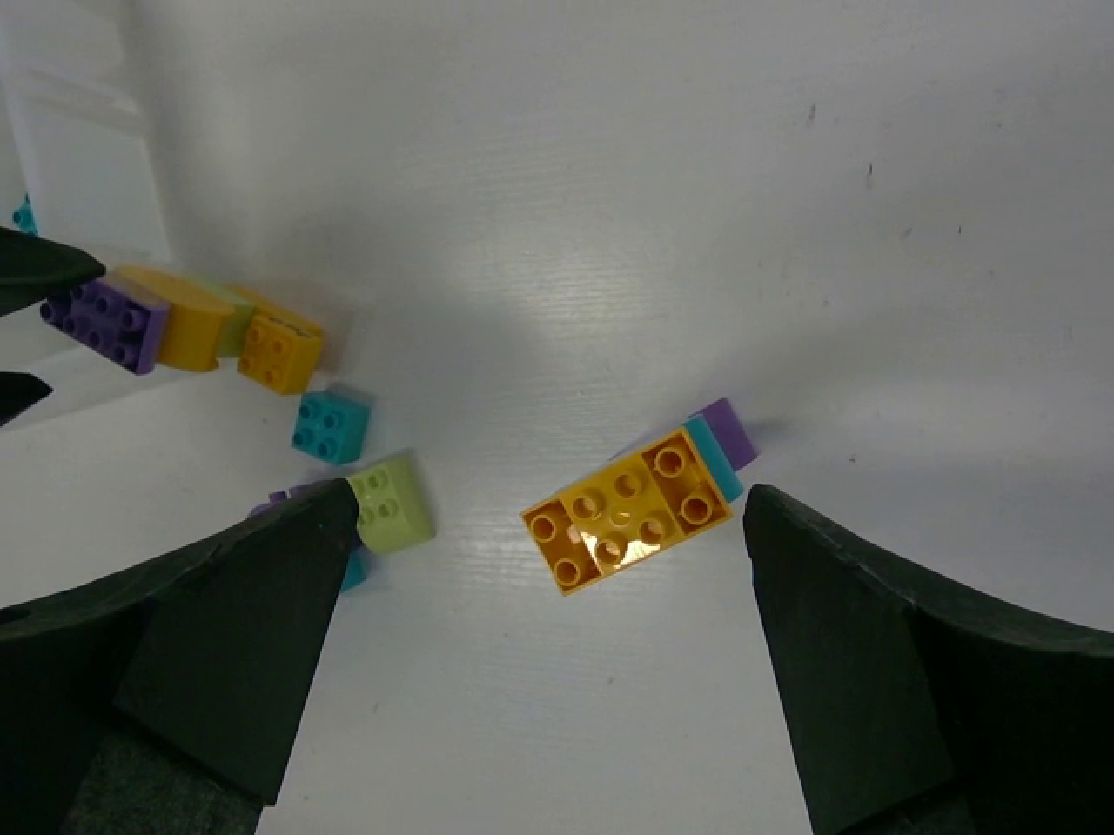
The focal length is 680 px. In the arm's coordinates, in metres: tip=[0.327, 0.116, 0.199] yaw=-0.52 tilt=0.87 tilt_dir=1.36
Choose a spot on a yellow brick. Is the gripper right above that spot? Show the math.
Yellow brick: at (651, 500)
Spot straight below the gripper: (630, 460)
Gap right in the image ~ 0.007 m
Gap up in the image ~ -0.012 m
Image right, in the arm's axes = (cos(yaw), sin(yaw)) = (cos(-0.52), sin(-0.52)) = (0.868, -0.497)
Image up, in the arm's axes = (-sin(yaw), cos(yaw)) = (0.497, 0.868)
Move = gap right * image right + gap up * image up = 0.007 * (0.868, -0.497) + (-0.012) * (0.497, 0.868) = (0.000, -0.014) m
Goal = tip + move = (0.327, 0.116) + (0.000, -0.014) = (0.327, 0.102) m
Distance to move = sqrt(0.000**2 + (-0.014)**2) = 0.014 m
Lined up (within 0.02 m)? 0.014 < 0.02, so yes
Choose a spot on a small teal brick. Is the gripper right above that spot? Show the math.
Small teal brick: at (331, 427)
Spot straight below the gripper: (630, 460)
Gap right in the image ~ -0.187 m
Gap up in the image ~ -0.002 m
Image right, in the arm's axes = (cos(yaw), sin(yaw)) = (cos(-0.52), sin(-0.52)) = (0.868, -0.497)
Image up, in the arm's axes = (-sin(yaw), cos(yaw)) = (0.497, 0.868)
Move = gap right * image right + gap up * image up = -0.187 * (0.868, -0.497) + (-0.002) * (0.497, 0.868) = (-0.163, 0.091) m
Goal = tip + move = (0.327, 0.116) + (-0.163, 0.091) = (0.164, 0.207) m
Distance to move = sqrt((-0.163)**2 + 0.091**2) = 0.187 m
Lined up (within 0.02 m)? 0.187 >= 0.02, so no
